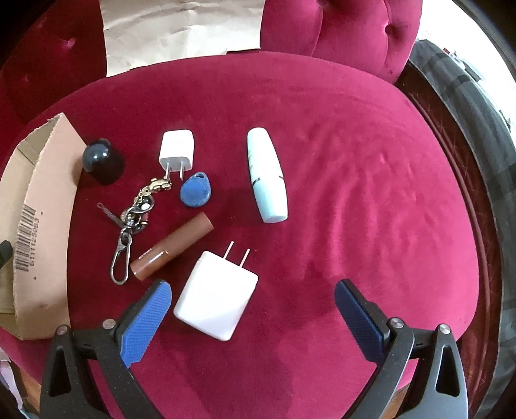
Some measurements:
Please work out how wide the pale blue bottle is.
[A] 0.6 cm
[B] 2.6 cm
[C] 1.2 cm
Answer: [B] 2.6 cm
What's the distance to the dark round knob from the camera position?
[A] 6.9 cm
[B] 13.3 cm
Answer: [B] 13.3 cm
Pick the nearer of the blue key fob and the brown tube.
[A] the blue key fob
[B] the brown tube
Answer: [B] the brown tube
farther from camera: the small white plug or the large white charger?
[A] the small white plug
[B] the large white charger
Answer: [A] the small white plug
Measure the keychain at (135, 219) to the large white charger at (216, 297), straight line.
[A] 16.7 cm
[B] 29.0 cm
[C] 9.6 cm
Answer: [C] 9.6 cm
